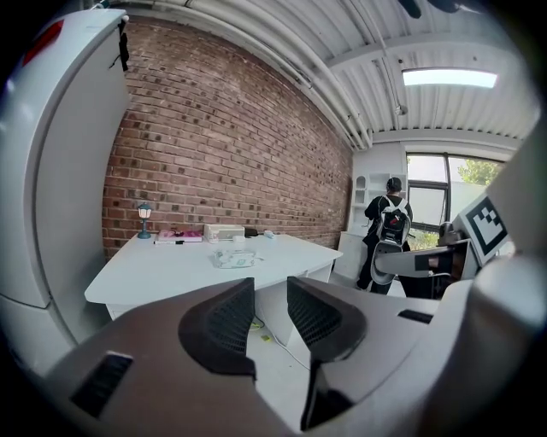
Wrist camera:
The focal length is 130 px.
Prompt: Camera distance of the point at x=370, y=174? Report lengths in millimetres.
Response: Its depth is about 2097 mm.

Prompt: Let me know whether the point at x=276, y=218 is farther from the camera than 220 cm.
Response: No

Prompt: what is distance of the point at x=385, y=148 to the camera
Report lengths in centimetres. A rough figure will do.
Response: The depth is 196 cm.

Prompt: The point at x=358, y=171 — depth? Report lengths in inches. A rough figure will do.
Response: Depth: 95 in.

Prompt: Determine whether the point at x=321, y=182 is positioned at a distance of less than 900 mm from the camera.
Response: No

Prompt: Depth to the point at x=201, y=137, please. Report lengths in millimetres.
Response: About 707 mm from the camera.

